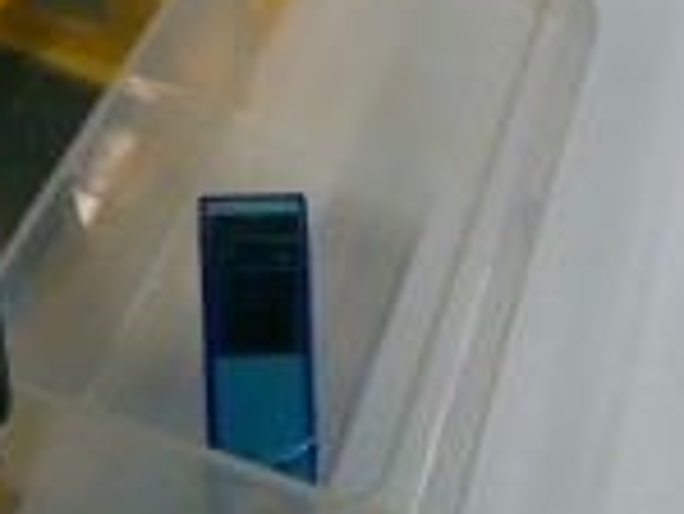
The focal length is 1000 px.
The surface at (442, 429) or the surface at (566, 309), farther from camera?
The surface at (566, 309) sits farther back.
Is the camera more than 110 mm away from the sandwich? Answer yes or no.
I can't spot any sandwich.
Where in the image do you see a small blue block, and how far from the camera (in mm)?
(254, 332), 199 mm
